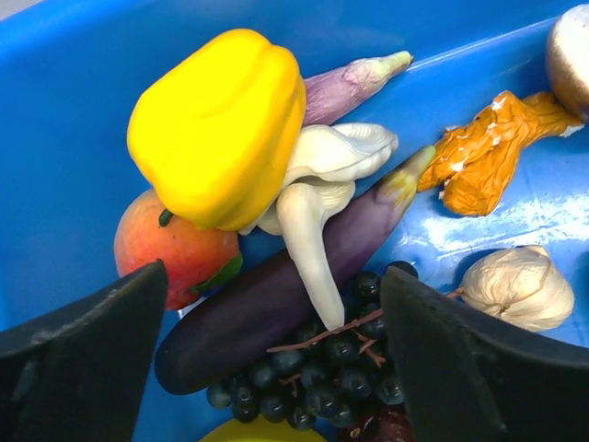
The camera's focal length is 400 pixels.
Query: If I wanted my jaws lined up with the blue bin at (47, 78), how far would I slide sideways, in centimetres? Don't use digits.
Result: eleven centimetres to the left
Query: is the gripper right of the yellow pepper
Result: yes
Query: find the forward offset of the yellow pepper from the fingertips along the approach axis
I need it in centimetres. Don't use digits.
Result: six centimetres
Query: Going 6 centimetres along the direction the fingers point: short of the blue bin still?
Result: yes
